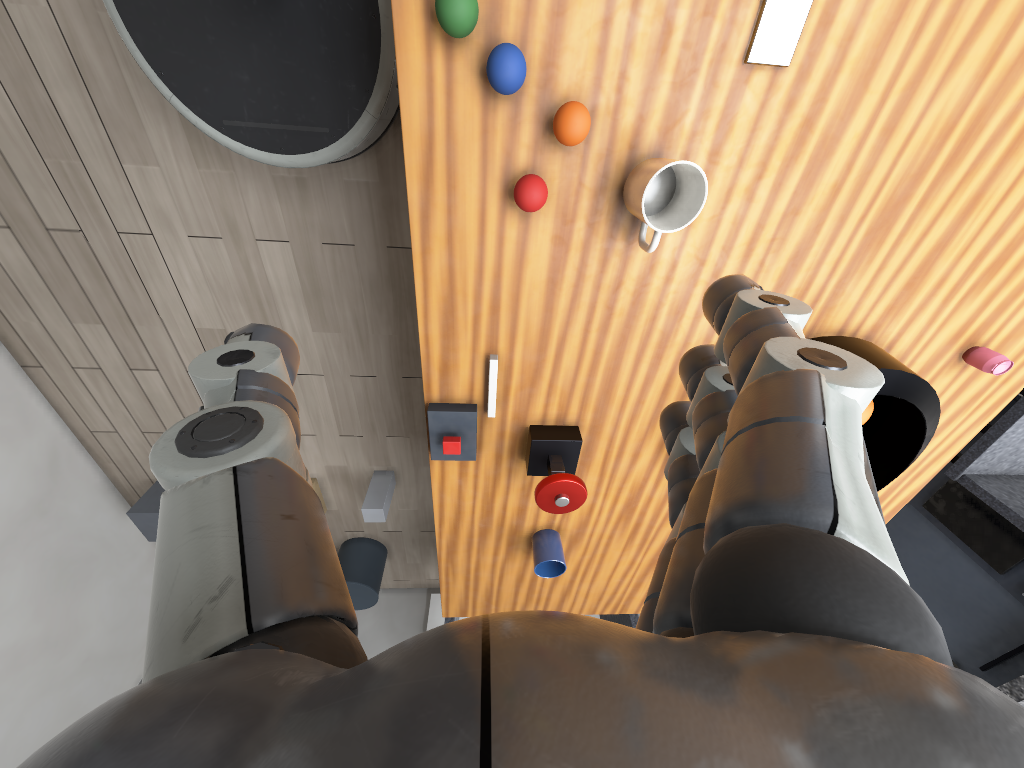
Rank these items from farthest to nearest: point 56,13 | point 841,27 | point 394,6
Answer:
point 56,13
point 841,27
point 394,6

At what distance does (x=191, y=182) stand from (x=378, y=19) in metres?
0.829

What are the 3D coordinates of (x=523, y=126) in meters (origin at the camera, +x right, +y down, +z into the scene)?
(0.016, -0.357, 0.520)

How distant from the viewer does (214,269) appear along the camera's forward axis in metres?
1.335

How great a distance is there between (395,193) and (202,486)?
1.354 metres

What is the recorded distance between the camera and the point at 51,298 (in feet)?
4.481

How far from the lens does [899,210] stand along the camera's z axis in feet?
1.991

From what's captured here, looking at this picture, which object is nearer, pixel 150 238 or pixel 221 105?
pixel 221 105

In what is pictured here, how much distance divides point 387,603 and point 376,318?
6.673 feet

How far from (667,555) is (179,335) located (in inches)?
75.90

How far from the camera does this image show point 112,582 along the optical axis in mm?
1916

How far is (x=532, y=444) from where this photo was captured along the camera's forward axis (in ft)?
2.601

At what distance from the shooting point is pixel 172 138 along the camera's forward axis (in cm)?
111.7

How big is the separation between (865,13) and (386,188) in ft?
3.752

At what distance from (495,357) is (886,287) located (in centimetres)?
72.3

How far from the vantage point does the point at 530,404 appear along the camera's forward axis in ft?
2.610

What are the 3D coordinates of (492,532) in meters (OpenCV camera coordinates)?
(-0.054, 0.413, 1.043)

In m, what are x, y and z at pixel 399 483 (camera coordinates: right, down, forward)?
(-0.600, 0.531, 2.002)

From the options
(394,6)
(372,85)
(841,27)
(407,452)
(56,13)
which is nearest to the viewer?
(394,6)

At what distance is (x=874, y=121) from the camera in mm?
536

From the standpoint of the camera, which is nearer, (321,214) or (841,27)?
(841,27)

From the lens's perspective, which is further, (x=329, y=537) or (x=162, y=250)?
(x=162, y=250)

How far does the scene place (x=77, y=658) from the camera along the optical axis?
1.758m
